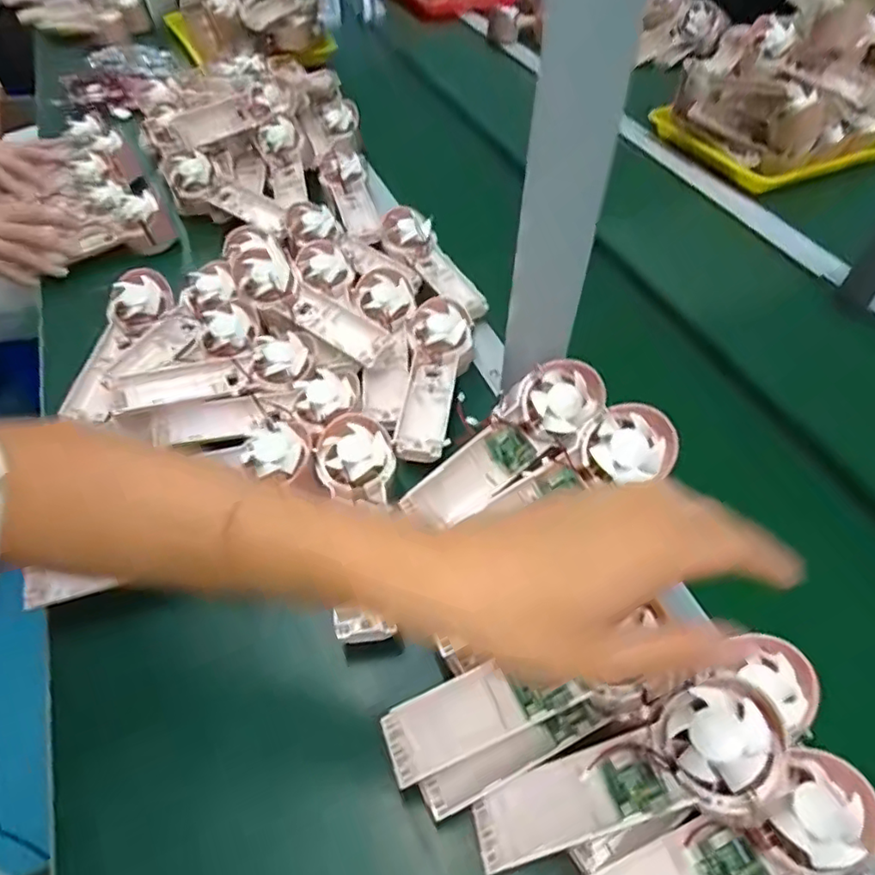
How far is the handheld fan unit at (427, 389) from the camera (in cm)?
55.2
